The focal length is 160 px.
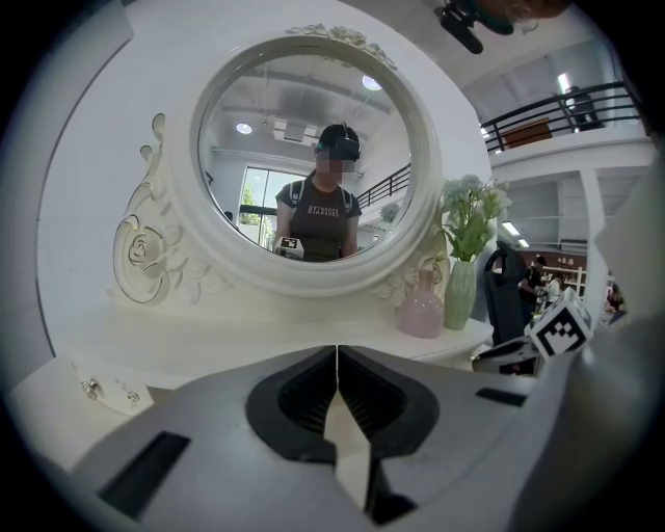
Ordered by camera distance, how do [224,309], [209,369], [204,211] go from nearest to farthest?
[209,369]
[204,211]
[224,309]

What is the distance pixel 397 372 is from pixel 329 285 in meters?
0.17

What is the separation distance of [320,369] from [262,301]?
6.26 inches

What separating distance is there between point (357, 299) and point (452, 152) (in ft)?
1.82

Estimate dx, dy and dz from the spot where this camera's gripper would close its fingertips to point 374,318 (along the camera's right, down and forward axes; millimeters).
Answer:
(67, 43, 166)

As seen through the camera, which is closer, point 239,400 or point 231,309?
point 239,400

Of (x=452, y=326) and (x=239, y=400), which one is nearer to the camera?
(x=239, y=400)

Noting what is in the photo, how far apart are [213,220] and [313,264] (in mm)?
151

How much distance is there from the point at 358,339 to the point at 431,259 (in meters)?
0.22

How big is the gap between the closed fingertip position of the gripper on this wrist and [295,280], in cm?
12.3

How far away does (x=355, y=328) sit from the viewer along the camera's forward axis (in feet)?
0.77

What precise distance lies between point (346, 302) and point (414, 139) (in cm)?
41.0

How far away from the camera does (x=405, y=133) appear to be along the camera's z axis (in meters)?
0.30

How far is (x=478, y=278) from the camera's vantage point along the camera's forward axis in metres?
0.49

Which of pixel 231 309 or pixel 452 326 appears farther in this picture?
pixel 452 326

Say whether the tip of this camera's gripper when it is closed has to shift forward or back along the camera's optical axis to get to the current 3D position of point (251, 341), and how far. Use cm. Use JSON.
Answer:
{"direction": "forward", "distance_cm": 5.9}

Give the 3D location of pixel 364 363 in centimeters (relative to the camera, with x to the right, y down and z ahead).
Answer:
(1.7, 5.4, 7.9)

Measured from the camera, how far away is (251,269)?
0.632ft

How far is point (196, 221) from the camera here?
16.2 centimetres

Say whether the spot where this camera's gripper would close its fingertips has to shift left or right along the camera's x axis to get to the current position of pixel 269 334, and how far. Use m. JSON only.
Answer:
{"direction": "left", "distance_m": 0.094}

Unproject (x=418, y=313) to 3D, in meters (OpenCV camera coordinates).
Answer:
(0.131, 0.073, 0.220)

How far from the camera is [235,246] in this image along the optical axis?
186 millimetres

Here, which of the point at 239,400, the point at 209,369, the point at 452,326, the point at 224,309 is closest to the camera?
the point at 239,400

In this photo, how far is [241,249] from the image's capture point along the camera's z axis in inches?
7.47

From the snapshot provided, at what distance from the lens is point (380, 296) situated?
0.27 metres

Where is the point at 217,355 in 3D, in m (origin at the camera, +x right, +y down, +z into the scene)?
(-0.121, 0.094, 0.128)

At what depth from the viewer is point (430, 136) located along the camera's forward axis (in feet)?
0.89
